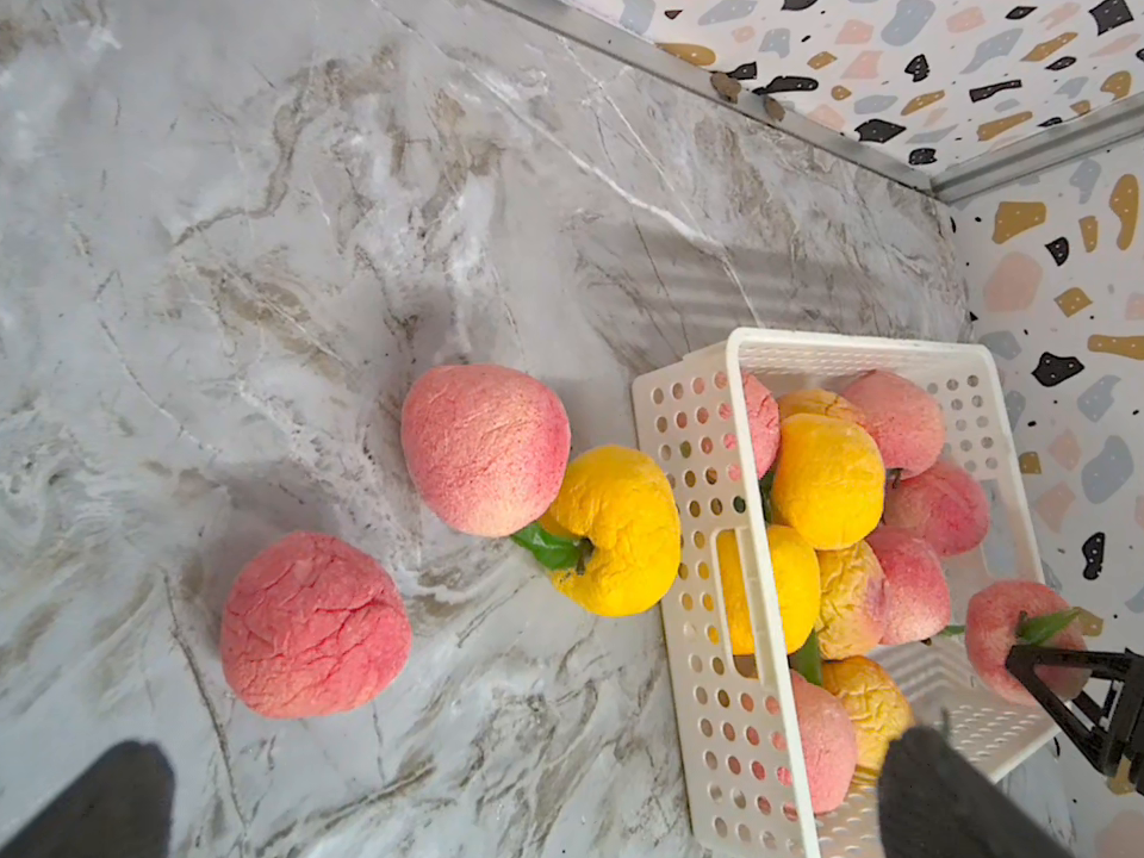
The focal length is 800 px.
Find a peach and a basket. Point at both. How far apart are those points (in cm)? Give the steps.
Peach: pixel (487, 428), depth ≈ 32.0 cm
Basket: pixel (743, 776), depth ≈ 39.0 cm
Difference in the image plane ≈ 20.6 cm
Depth difference = 39.0 − 32.0 = 7.0 cm
Distance = √(difference in the image plane² + depth difference²) = √(20.6² + 7.0²) = 21.8 cm
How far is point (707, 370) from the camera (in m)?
0.42
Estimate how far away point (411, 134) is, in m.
0.41
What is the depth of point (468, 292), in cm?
40.7
